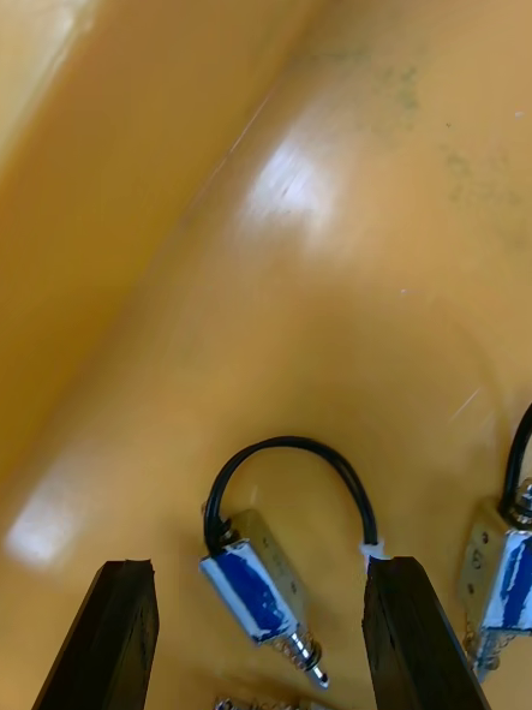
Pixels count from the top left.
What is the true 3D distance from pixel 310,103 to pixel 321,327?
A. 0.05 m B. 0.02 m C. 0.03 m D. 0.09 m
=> A
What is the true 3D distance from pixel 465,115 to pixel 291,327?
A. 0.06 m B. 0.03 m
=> A
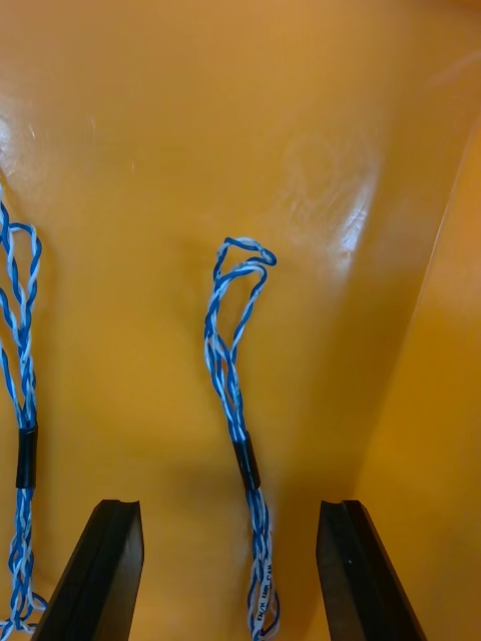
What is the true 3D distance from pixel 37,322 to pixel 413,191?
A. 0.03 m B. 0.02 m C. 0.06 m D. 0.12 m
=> D
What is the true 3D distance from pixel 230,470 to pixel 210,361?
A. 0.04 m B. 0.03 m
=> A
